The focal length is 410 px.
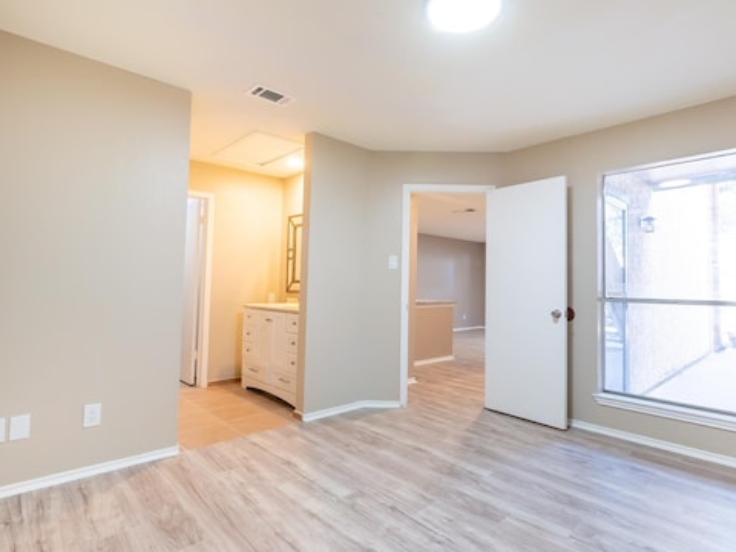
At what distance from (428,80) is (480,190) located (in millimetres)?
1445

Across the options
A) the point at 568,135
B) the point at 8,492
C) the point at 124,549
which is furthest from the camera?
the point at 568,135

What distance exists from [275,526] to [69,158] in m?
2.17

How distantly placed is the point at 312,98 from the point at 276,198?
225 cm

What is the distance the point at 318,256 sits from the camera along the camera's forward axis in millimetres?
3351

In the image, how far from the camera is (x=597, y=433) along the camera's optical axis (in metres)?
2.95

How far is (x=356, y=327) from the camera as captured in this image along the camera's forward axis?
11.8ft

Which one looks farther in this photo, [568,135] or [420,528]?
[568,135]

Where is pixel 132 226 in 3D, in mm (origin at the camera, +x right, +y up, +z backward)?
(-1369, 292, -2487)

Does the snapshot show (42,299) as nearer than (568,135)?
Yes

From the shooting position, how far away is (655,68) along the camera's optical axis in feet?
7.07

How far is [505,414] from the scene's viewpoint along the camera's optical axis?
134 inches

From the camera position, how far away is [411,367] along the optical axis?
4721 millimetres

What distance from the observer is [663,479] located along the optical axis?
7.26 ft

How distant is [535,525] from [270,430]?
6.38 feet

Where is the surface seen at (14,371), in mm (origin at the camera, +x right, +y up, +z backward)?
(-1760, -480, -2166)

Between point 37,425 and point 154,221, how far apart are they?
1.22 metres

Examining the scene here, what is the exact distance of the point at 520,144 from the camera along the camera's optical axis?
3.42 m

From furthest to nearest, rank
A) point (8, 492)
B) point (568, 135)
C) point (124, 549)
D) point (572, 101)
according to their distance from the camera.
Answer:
point (568, 135), point (572, 101), point (8, 492), point (124, 549)

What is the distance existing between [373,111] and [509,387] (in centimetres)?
246

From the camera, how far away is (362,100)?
272 cm

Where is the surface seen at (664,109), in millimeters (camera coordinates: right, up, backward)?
(2033, 1137, -2637)

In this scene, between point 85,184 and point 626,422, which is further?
point 626,422
